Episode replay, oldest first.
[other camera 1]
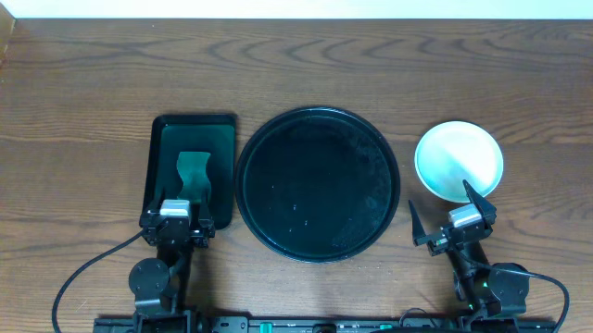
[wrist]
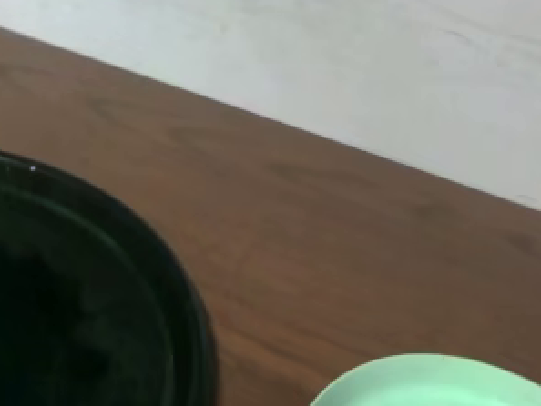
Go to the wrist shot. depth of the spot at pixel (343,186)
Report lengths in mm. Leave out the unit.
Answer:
540
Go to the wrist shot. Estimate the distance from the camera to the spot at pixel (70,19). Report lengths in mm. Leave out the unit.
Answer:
647
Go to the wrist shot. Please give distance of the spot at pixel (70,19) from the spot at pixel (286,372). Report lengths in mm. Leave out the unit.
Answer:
492
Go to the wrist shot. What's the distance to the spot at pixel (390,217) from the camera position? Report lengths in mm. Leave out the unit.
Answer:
511
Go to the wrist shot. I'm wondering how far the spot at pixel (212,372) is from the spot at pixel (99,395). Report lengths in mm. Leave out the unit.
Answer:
60
